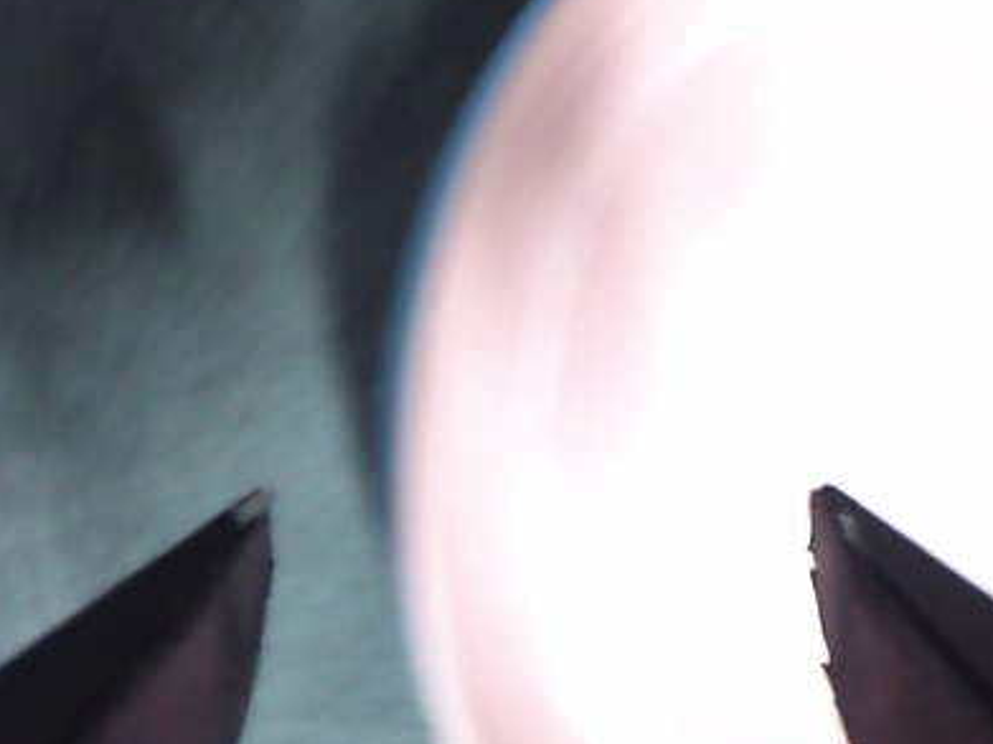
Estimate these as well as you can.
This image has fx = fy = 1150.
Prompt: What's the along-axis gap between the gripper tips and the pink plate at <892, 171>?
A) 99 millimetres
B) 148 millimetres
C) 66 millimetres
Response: A

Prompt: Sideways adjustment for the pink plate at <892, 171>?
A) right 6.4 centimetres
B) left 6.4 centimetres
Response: A

